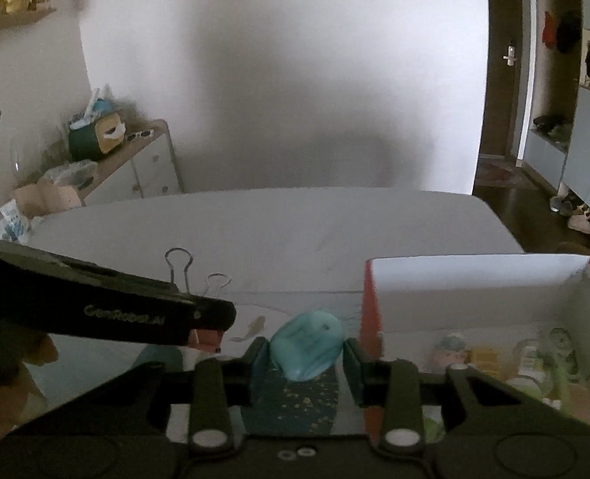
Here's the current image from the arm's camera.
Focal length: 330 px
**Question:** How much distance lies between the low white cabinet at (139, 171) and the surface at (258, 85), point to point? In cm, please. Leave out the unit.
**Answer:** 50.5

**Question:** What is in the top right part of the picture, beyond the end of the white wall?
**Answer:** It is a dark brown door with a metal handle.

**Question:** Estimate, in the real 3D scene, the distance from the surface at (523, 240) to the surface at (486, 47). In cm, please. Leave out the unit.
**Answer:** 117.0

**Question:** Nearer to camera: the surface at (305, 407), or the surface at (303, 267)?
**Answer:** surface at (305, 407)

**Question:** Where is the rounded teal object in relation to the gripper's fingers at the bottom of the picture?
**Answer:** Between the gripper's two fingers

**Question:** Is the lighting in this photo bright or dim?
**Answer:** The lighting is rather dim, with a shadowy room and muted colours.

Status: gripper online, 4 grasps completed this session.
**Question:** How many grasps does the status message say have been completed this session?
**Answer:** 4 grasps

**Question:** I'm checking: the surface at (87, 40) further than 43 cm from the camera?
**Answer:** Yes.

